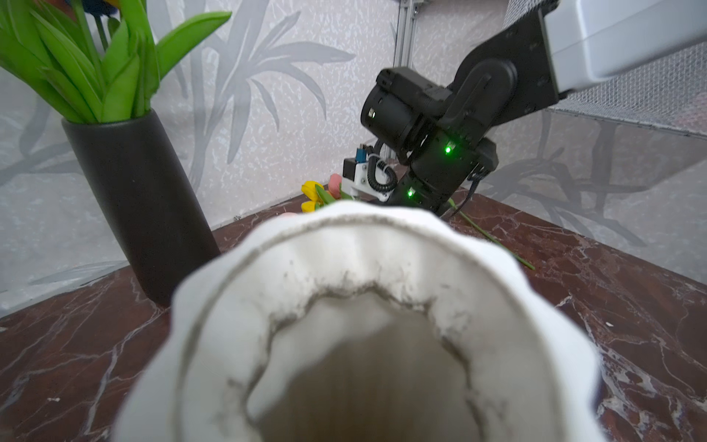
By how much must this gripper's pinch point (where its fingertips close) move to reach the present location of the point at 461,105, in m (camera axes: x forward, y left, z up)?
(0.105, -0.089, 0.137)

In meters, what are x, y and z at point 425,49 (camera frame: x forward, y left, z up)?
(0.616, -0.182, 0.396)

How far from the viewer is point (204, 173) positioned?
44.4cm

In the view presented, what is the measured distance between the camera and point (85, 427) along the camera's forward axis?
22.3cm

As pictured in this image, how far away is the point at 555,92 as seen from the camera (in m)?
0.170

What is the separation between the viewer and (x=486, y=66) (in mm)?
181

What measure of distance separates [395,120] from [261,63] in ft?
1.076

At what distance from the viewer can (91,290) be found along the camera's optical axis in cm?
33.9

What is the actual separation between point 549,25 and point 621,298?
15.56 inches

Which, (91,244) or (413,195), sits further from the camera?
(91,244)

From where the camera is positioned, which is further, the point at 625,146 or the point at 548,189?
the point at 548,189

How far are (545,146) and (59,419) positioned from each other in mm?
797

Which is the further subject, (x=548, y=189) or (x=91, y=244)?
(x=548, y=189)

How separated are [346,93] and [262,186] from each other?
0.286m

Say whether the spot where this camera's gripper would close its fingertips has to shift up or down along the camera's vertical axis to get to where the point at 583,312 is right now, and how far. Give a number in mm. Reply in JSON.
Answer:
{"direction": "down", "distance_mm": 66}

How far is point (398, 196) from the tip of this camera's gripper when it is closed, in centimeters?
20.7

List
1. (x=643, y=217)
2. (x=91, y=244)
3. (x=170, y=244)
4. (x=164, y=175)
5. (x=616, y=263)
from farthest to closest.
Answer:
(x=643, y=217), (x=616, y=263), (x=91, y=244), (x=170, y=244), (x=164, y=175)

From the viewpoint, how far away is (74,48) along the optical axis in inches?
7.77

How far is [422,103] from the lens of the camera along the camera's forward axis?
22.7cm

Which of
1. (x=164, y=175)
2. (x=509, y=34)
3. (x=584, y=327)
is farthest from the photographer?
(x=584, y=327)

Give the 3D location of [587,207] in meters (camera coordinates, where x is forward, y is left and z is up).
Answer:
(0.500, -0.475, 0.025)

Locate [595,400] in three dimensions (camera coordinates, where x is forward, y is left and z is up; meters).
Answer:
(0.253, -0.249, -0.173)

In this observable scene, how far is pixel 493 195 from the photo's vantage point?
2.034 ft

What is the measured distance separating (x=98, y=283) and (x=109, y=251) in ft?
0.206

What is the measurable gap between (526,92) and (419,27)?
21.90 inches

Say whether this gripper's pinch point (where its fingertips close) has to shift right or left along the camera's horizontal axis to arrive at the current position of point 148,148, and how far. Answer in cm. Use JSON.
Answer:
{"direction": "left", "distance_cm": 19.8}

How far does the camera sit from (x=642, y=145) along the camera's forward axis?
42.2cm
